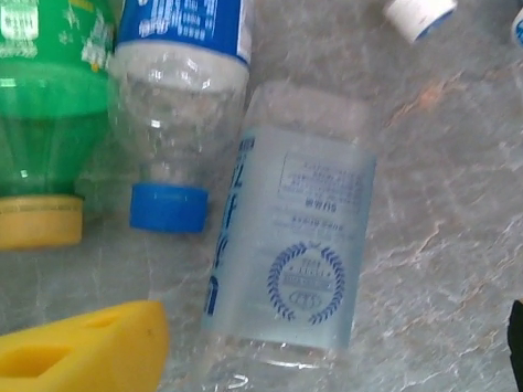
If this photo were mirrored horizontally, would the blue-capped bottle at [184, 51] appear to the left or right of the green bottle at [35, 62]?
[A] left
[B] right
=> A
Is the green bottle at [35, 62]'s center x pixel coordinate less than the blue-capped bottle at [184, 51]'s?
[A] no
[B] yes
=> B
